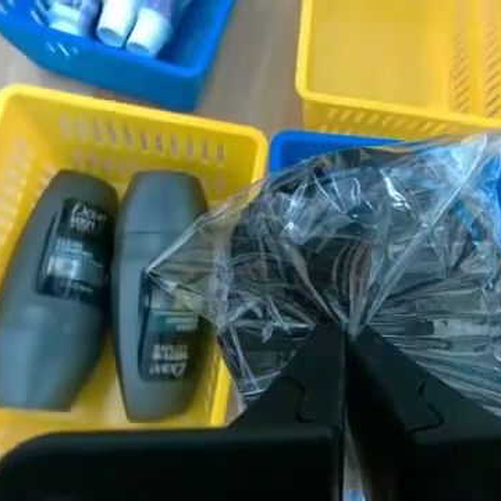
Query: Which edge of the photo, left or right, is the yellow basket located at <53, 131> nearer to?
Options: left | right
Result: left
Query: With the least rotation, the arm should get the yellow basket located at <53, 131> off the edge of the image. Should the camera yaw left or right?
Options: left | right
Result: right
